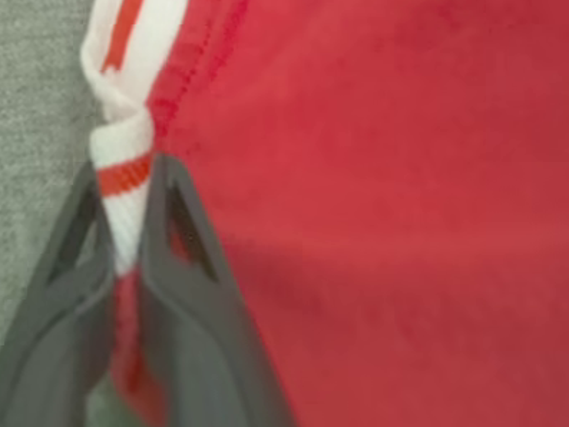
Is the surface at [258, 188] further back in the scene than the surface at [563, 17]? Write 1 for yes and 0 for no.
=> 0
Is the surface at [214, 323] further back in the scene than the surface at [472, 72]? Write 1 for yes and 0 for no.
=> 0
Is the surface at [182, 338] further back in the scene than the surface at [343, 66]? Write 1 for yes and 0 for no.
=> 0
What's the depth to the surface at [473, 383] (inches)? Roughly is fine.
=> 4
Based on this photo, what's the distance between the surface at [258, 188] and the surface at [343, 66] (inches)? Roughly is fine.
=> 1
